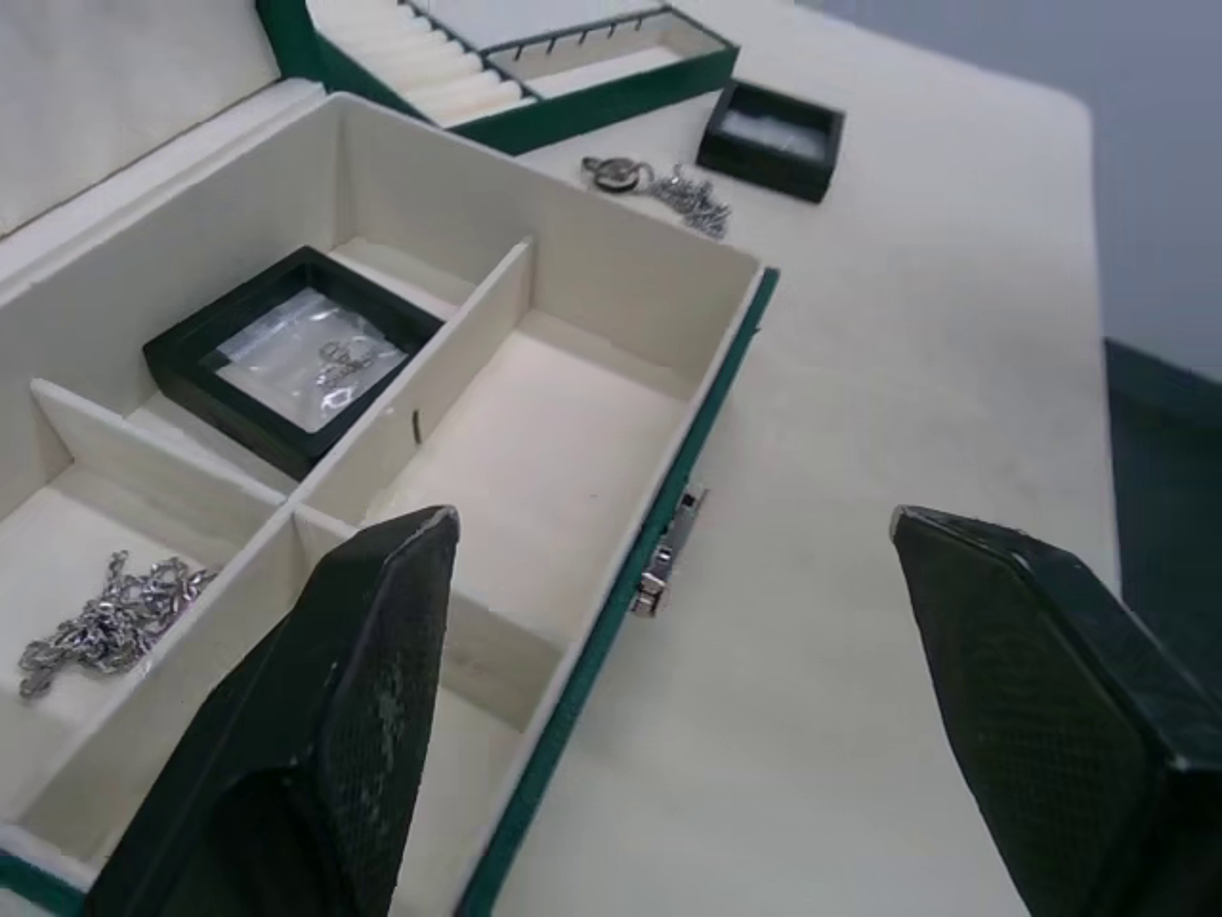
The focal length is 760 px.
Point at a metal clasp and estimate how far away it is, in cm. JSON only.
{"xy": [652, 593], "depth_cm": 17.1}
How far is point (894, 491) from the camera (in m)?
0.271
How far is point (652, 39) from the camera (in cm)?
45.7
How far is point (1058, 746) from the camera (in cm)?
6.6
